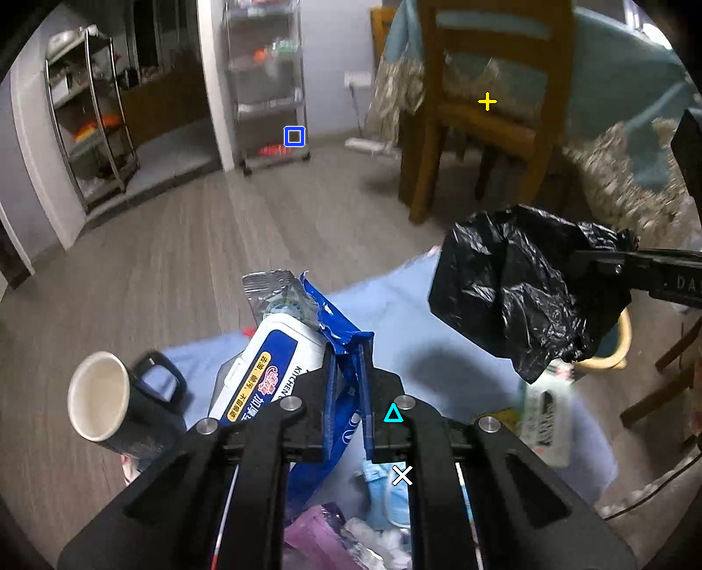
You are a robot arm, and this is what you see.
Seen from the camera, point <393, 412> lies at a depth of 75 mm.
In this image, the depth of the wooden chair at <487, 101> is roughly 472 mm.
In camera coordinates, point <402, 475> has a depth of 163 mm.
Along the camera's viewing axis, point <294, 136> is 1252 mm out.
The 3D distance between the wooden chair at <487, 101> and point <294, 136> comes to 1057 mm.
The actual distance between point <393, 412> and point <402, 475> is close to 137 mm.
